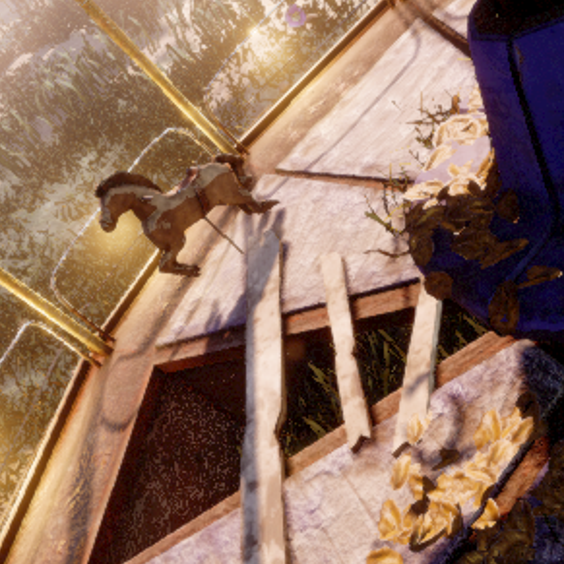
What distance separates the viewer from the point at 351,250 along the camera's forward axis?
3422mm

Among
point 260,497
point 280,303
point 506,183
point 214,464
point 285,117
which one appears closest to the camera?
point 506,183

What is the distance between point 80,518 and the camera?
3.52 m

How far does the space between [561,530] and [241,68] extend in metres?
9.69

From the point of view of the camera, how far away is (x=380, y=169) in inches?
148

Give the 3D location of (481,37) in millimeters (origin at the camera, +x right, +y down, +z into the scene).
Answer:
(538, -659, 1664)

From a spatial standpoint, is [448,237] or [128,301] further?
[128,301]

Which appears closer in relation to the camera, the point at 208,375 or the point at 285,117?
the point at 208,375

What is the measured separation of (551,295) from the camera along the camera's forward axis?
158cm

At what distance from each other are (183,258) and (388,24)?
251 centimetres

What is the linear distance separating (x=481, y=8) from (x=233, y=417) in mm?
3635

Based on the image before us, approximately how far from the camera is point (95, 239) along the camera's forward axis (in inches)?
394

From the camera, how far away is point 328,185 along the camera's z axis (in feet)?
13.3

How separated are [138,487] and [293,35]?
7.97m

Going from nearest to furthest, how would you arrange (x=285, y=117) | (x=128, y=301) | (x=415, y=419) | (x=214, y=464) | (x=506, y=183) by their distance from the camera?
(x=506, y=183) → (x=415, y=419) → (x=214, y=464) → (x=128, y=301) → (x=285, y=117)

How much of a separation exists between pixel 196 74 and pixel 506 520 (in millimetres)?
10642

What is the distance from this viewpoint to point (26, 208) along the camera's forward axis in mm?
12578

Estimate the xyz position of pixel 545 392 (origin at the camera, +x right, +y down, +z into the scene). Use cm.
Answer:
(88, 37, 205)

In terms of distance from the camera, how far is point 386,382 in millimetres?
4749

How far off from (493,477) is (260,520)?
38.6 inches

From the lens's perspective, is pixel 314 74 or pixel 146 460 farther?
pixel 314 74

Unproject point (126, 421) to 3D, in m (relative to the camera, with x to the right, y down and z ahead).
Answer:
(-0.99, 0.89, 3.97)

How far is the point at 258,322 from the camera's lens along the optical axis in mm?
3492
